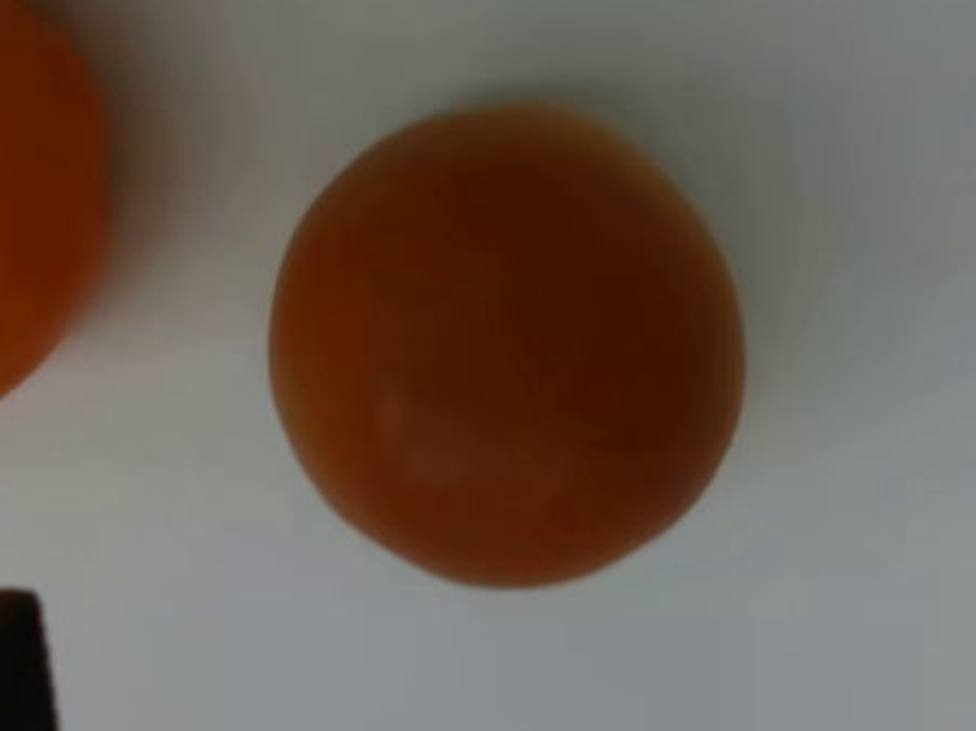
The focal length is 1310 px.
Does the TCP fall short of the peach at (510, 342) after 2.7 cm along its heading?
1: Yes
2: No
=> 1: Yes
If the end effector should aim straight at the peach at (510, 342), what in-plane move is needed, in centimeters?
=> left by 0.3 cm, up by 0.8 cm
